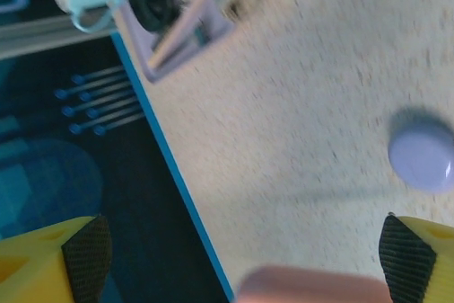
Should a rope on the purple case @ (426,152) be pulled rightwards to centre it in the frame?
no

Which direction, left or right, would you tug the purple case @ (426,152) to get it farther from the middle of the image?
right

